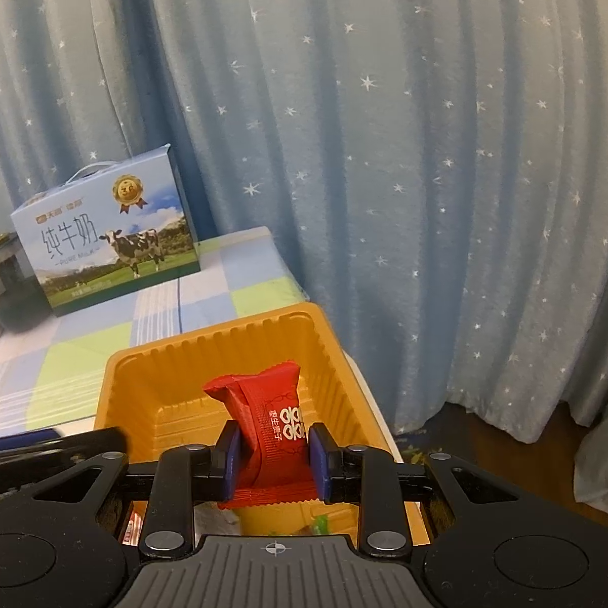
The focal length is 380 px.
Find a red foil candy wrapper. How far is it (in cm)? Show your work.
Pixel: (263, 402)
Opposite edges: (251, 375), (268, 503)
Apparent size = √((268 − 251)² + (503 − 375)²) = 129 px
True size ≈ 4.9 cm
Depth = focal length × true size ÷ apparent size = 380 × 4.9 ÷ 129 = 14.4 cm
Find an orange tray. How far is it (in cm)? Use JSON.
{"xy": [153, 396], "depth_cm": 37.0}
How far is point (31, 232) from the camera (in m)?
0.492
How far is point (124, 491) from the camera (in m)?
0.083
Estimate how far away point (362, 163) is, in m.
0.654
